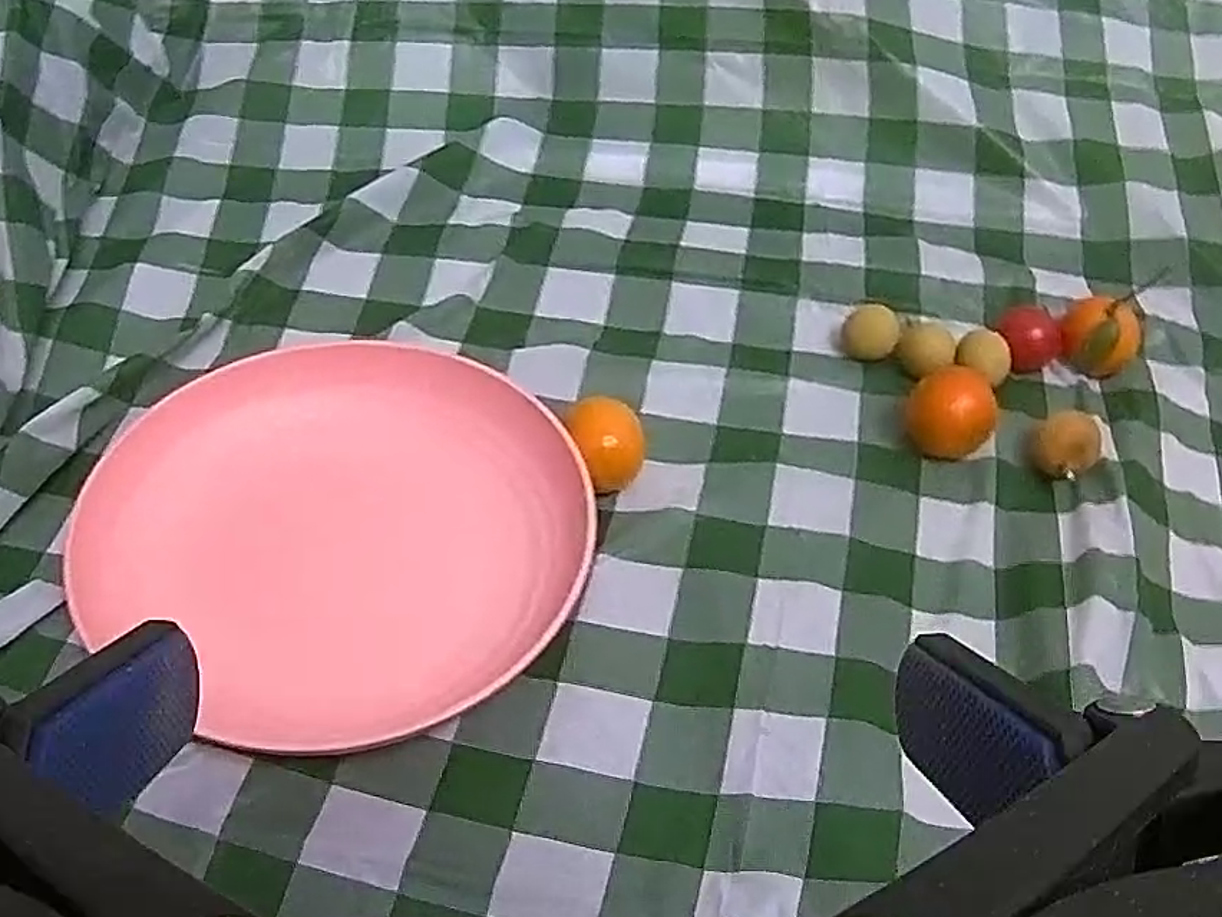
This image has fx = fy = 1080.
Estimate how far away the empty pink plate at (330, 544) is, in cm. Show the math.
Real size ≈ 19.7 cm
Edges: (69, 613), (591, 483)
Size in the image = √((591 − 69)² + (613 − 483)²) = 538 px
Depth = focal length × real size ÷ size in the image = 1080 × 19.7 ÷ 538 = 39.5 cm
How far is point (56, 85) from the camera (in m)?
0.51
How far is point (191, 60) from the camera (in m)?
0.60
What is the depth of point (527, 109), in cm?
61.5
